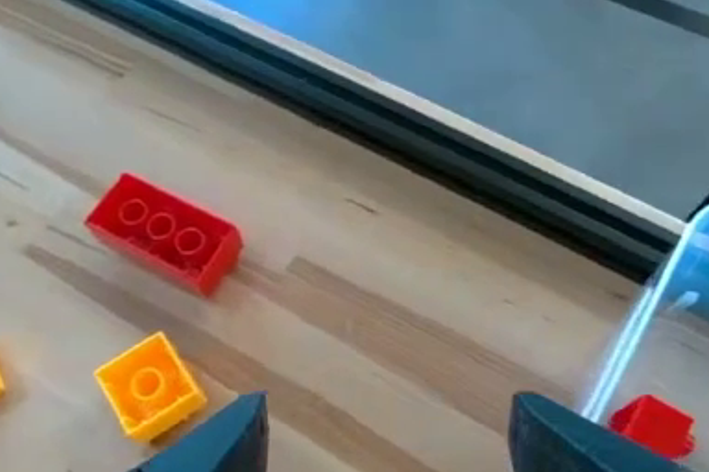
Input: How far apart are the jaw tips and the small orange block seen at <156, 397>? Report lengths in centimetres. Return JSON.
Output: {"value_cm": 15.7}
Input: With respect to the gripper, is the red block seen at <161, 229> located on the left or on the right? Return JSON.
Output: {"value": "left"}
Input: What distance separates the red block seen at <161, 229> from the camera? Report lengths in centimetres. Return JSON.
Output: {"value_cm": 27.5}
